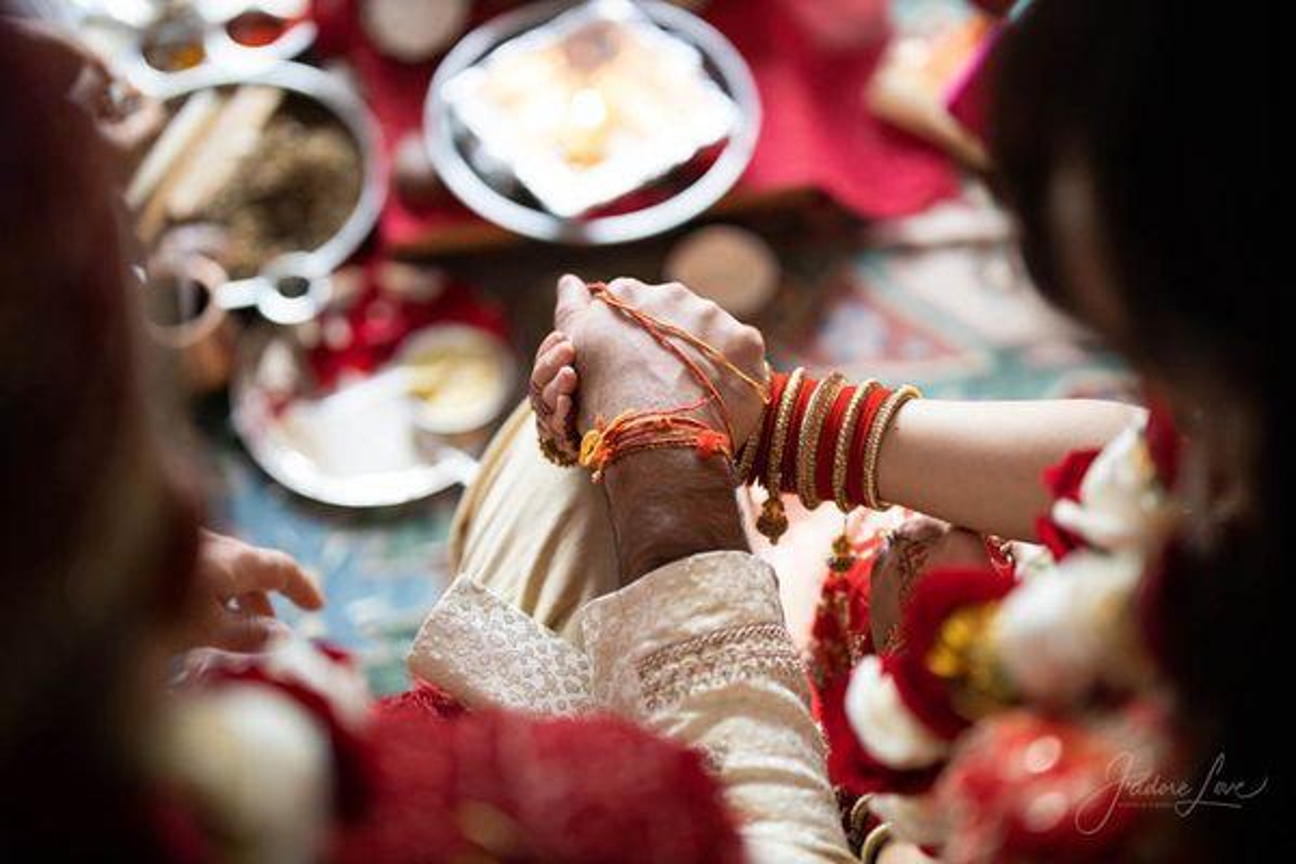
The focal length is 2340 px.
depth at the metal plate seen at (340, 420) ... 2.05 m
